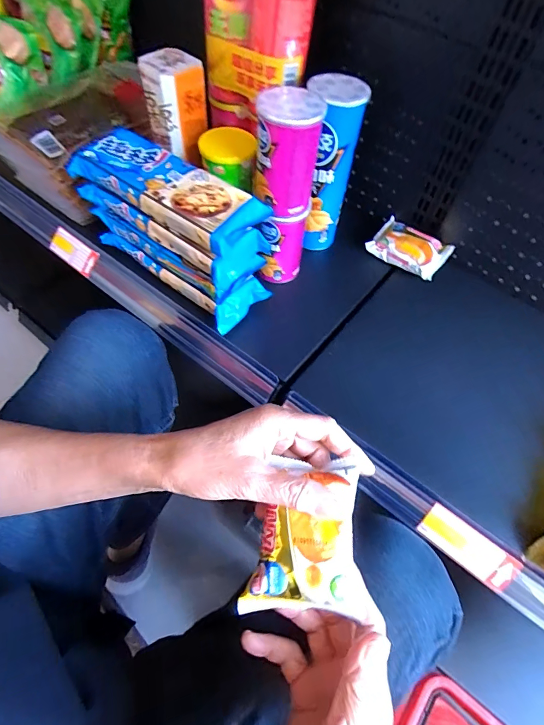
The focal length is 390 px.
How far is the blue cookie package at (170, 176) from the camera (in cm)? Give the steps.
Endpoints: (81, 147), (241, 236)
Physical span ≈ 20.8 cm
Apparent span = √((241 − 81)² + (236 − 147)²) = 183 px
Depth = focal length × physical span ÷ apparent span = 390 × 20.8 ÷ 183 = 44.3 cm
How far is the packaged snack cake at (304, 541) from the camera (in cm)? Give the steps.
Endpoints: (297, 459), (297, 611)
Physical span ≈ 10.7 cm
Apparent span = 611 − 459 = 152 px
Depth = focal length × physical span ÷ apparent span = 390 × 10.7 ÷ 152 = 27.5 cm
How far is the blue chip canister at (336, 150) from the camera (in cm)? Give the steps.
Endpoints: (330, 73), (326, 249)
Physical span ≈ 24.1 cm
Apparent span = √((330 − 326)² + (249 − 73)²) = 176 px
Depth = focal length × physical span ÷ apparent span = 390 × 24.1 ÷ 176 = 53.4 cm
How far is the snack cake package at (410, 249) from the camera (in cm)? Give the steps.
Endpoints: (376, 233), (443, 264)
Physical span ≈ 11.3 cm
Apparent span = √((443 − 376)² + (264 − 233)²) = 74 px
Depth = focal length × physical span ÷ apparent span = 390 × 11.3 ÷ 74 = 59.6 cm
